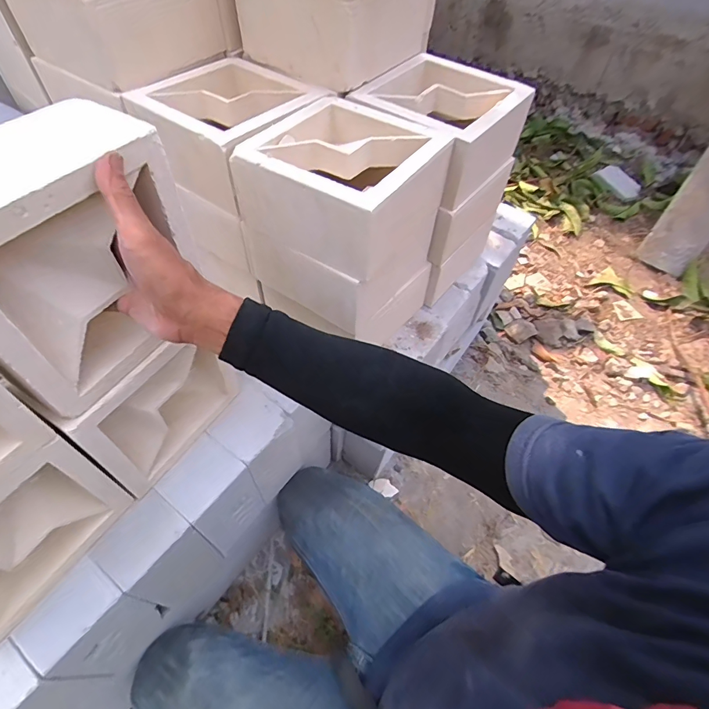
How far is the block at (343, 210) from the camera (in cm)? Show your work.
Endpoints: (233, 151), (434, 225)
Actual size ~ 27.0 cm
Apparent size = sqrt((434 - 233)**2 + (225 - 151)**2) = 214 px
Focal length ~ 410 px
Distance = focal length * actual size / apparent size = 410 * 27.0 / 214 = 51.7 cm
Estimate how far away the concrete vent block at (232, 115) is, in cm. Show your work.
Endpoints: (266, 68), (178, 184)
Actual size ~ 20.7 cm
Apparent size = sqrt((266 - 178)**2 + (184 - 68)**2) = 146 px
Distance = focal length * actual size / apparent size = 410 * 20.7 / 146 = 58.1 cm
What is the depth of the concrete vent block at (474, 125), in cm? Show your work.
Endpoints: (410, 58), (503, 165)
Actual size ~ 21.1 cm
Apparent size = sqrt((503 - 410)**2 + (165 - 58)**2) = 142 px
Distance = focal length * actual size / apparent size = 410 * 21.1 / 142 = 60.9 cm
